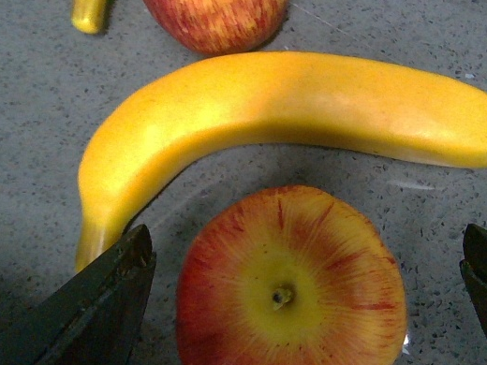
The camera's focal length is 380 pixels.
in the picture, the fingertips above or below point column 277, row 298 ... above
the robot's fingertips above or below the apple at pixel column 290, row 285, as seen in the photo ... above
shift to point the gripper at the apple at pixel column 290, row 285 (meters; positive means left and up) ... (0.00, -0.01)
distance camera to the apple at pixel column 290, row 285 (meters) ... 0.10
